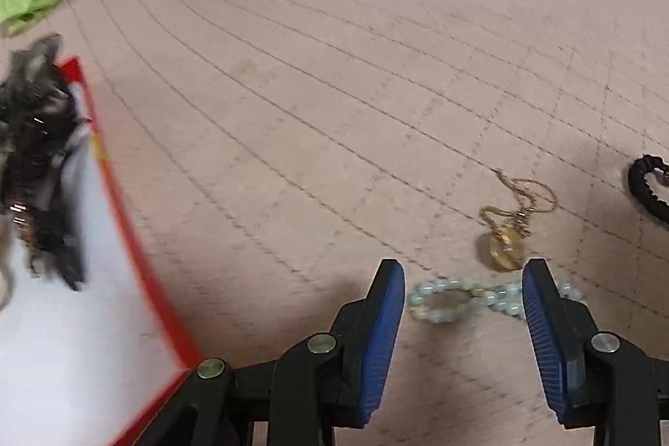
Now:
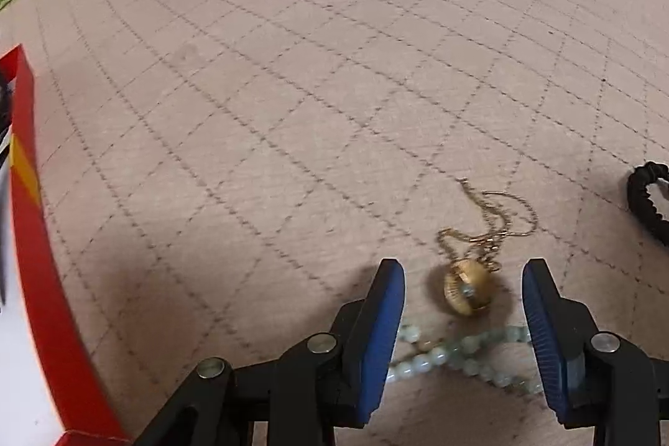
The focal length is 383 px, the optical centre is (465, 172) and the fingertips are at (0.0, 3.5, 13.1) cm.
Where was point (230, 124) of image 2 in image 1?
[300, 127]
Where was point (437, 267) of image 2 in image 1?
[482, 234]
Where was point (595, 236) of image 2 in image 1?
[603, 213]
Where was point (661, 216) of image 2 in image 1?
[656, 197]
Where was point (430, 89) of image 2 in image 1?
[464, 98]
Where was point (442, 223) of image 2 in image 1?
[484, 202]
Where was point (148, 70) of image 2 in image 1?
[212, 82]
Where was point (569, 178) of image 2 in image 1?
[580, 168]
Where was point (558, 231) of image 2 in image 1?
[573, 209]
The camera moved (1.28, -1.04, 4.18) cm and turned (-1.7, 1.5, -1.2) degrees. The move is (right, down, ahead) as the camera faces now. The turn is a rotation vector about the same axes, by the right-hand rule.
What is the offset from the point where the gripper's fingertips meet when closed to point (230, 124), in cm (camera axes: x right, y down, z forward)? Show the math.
In image 1: (300, 127)
Lens distortion: too large to triangulate
Estimated depth ≈ 15.1 cm
Right of the camera ≈ -10.7 cm
Down from the camera ≈ -2.2 cm
From the fingertips = (right, down, depth) - fingertips = (-10.7, -2.2, 15.1) - (0.0, 3.5, 13.1) = (-10.7, -5.7, 2.0) cm
Between the fingers? no
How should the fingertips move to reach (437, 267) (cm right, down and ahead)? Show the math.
In image 1: (482, 234)
Lens distortion: small
With the camera's turn undone = (482, 234) rotated by (1.7, -1.5, 1.2) degrees = (471, 223)
Disparity in y = 223 - 267 = -44 px
Pixels from centre = 223 - 172 = 51 px
Depth = (focal length * move down - pixels from centre * move ahead) / disparity = (383 * (-1.04) - 51 * 4.18) / (-44) = (-398.32 - 213.18) / (-44) = -611.5 / (-44) = 13.9 cm
Right of the camera = (x - centre x) * depth / focal length = (437 - 465) * 13.9 / 383 = -1.0 cm
Down from the camera = (y - centre y) * depth / focal length = (267 - 172) * 13.9 / 383 = 3.4 cm
From the fingertips = (right, down, depth) - fingertips = (-1.0, 3.4, 13.9) - (0.0, 3.5, 13.1) = (-1.0, -0.1, 0.8) cm
Between the fingers? maybe
